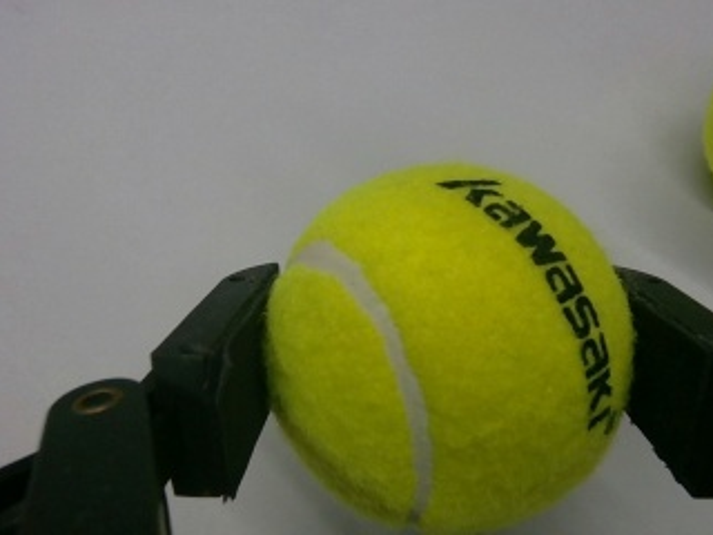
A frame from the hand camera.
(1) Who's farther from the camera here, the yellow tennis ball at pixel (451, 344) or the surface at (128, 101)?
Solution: the surface at (128, 101)
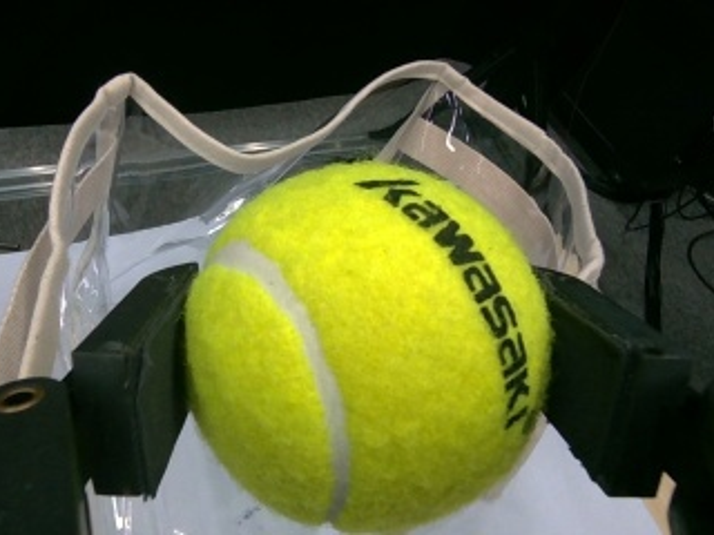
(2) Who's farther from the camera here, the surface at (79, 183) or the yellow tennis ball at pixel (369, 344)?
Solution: the surface at (79, 183)
